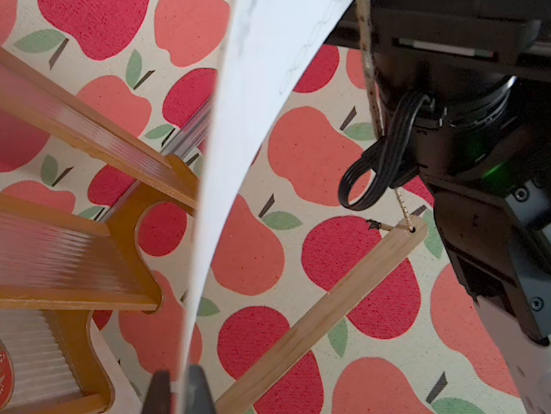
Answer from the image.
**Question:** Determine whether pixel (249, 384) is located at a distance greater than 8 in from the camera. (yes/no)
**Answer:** Yes.

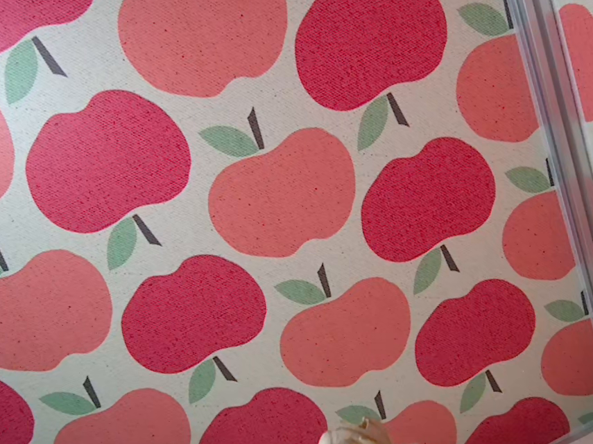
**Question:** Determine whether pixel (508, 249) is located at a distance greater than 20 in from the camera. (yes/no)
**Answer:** Yes.

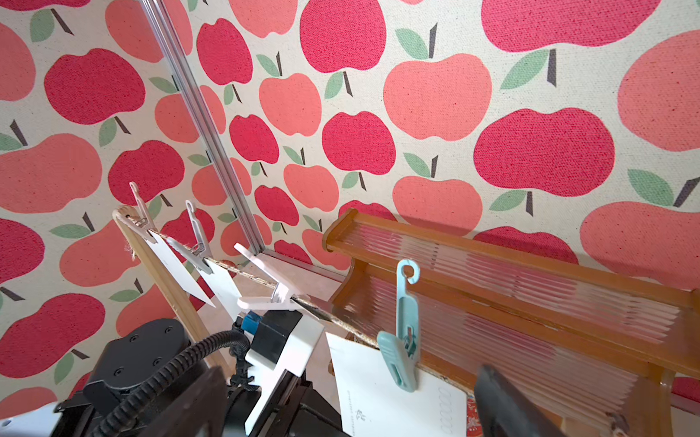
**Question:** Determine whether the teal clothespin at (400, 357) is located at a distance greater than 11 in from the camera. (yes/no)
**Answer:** No.

